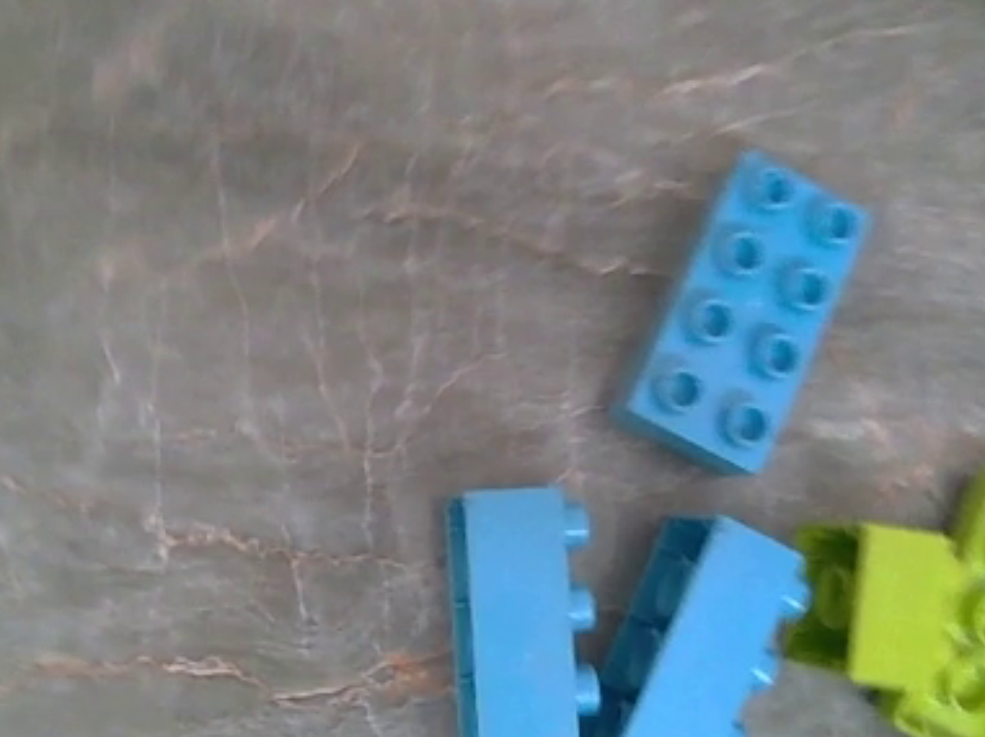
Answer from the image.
Input: wondering how long the blue brick at (712,389) is
A) 6.5 centimetres
B) 3.5 centimetres
Output: A
Input: How far does the camera sit from the blue brick at (712,389)?
A) 21.3 centimetres
B) 12.4 centimetres
Output: A
Input: How wide is the blue brick at (712,389), so I know how far to open the claw?
A) 9.5 centimetres
B) 3.3 centimetres
C) 16.0 centimetres
D) 5.6 centimetres
Output: B
Input: What's the range from the camera to the lime green brick at (885,583)?
A) 2.0 centimetres
B) 9.4 centimetres
C) 20.2 centimetres
D) 4.3 centimetres
Output: C
